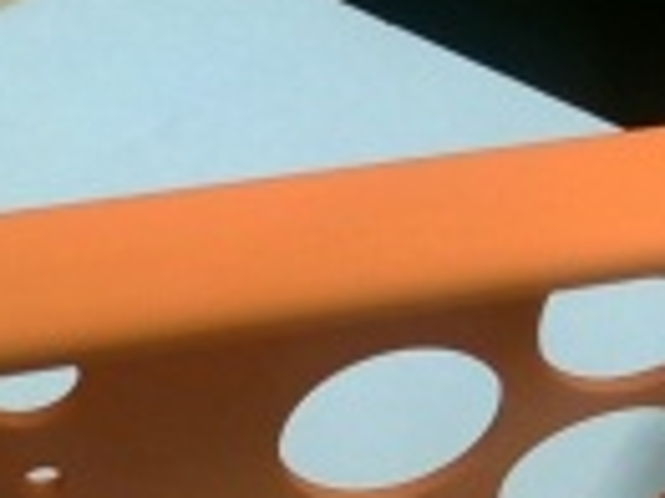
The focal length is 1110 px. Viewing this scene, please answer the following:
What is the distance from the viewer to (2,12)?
476mm

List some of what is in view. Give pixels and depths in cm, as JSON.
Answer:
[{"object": "orange phone case", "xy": [378, 444], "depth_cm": 33.0}]

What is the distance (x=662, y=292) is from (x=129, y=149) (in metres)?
0.205

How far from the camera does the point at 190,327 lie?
53 mm

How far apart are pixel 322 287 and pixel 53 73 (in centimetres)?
41.8

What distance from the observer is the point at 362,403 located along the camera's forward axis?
340 millimetres

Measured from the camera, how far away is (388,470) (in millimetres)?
323

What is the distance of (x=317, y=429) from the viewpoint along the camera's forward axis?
12.98 inches

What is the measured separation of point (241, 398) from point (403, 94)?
1.389 ft

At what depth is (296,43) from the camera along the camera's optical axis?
0.502 meters

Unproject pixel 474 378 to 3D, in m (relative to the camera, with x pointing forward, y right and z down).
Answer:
(0.361, 0.045, 0.042)

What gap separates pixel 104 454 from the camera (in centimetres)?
7.0

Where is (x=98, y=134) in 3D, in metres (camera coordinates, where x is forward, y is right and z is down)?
(0.422, -0.091, -0.044)

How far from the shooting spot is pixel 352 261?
0.054 metres
